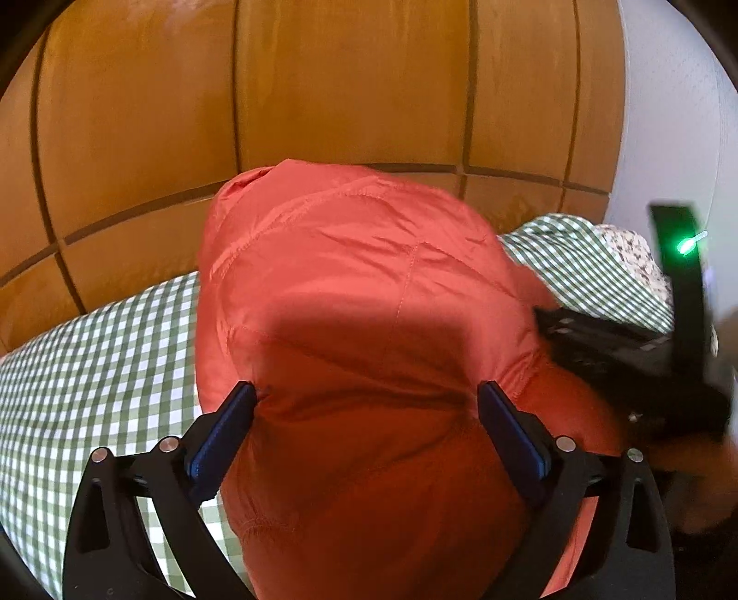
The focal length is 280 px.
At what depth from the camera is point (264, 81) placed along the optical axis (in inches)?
10.29

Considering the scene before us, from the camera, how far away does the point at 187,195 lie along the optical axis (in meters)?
0.321

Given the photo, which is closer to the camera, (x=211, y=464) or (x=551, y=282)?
(x=211, y=464)

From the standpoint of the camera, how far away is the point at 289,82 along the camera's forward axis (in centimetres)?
27.5

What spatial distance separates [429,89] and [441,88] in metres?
0.024

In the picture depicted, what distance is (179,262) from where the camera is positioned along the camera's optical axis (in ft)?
1.228

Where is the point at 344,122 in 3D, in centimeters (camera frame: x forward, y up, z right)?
(34.3, 27.5, -3.6)

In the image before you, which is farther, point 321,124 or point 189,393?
point 321,124

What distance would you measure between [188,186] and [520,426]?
44.2cm

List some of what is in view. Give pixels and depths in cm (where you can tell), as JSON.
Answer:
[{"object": "green checked cloth", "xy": [92, 369]}, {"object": "red padded jacket", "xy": [350, 295]}, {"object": "wooden panelling", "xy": [322, 83], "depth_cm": 29.1}]

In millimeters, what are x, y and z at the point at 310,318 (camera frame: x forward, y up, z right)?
(116, -3, -24)

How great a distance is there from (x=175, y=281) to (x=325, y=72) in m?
0.387

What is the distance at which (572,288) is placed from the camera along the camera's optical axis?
1.419 ft

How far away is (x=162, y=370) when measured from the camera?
10.28 inches

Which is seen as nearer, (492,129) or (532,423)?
(532,423)

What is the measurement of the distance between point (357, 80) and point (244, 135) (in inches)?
6.99

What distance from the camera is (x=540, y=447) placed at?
0.211ft

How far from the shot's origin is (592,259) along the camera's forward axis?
517 mm
